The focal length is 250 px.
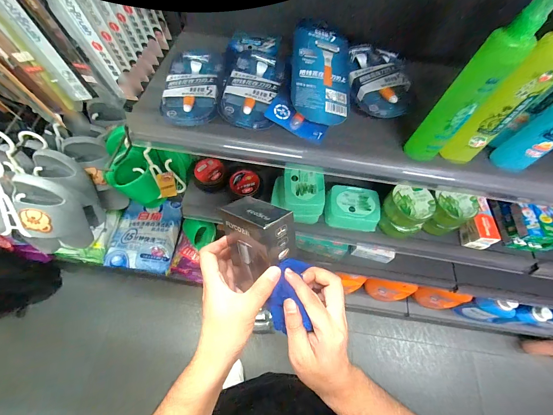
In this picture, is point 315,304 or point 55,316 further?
point 55,316

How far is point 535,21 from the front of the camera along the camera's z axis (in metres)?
0.23

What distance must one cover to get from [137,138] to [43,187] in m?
0.30

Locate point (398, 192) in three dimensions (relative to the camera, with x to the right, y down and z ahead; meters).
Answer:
(0.277, -0.035, 0.576)

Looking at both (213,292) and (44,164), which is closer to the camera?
(213,292)

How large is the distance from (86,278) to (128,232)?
0.41 metres

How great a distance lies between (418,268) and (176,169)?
35.17 inches

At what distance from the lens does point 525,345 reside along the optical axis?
120.2 cm

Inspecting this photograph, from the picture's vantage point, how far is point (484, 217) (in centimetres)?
61.1

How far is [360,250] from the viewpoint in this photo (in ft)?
2.83

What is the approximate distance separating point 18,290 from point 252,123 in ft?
5.30

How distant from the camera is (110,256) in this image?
119.4 centimetres

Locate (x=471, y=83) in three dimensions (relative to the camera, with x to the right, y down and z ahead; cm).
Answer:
(21.2, -13.5, 27.7)

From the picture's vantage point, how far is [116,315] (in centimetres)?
130.7

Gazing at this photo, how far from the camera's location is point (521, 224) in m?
0.60

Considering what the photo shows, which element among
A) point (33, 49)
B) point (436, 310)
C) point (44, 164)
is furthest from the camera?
point (436, 310)

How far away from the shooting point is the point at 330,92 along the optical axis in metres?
0.39

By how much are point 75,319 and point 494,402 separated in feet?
6.88

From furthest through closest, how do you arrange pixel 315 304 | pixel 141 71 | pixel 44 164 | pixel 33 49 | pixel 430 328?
pixel 430 328 > pixel 44 164 > pixel 141 71 > pixel 33 49 > pixel 315 304

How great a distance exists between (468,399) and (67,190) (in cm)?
176.0

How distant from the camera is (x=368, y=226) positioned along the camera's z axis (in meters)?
0.63

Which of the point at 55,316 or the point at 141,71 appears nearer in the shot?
the point at 141,71

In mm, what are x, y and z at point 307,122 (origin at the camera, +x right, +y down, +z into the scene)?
(48, -131, 391)
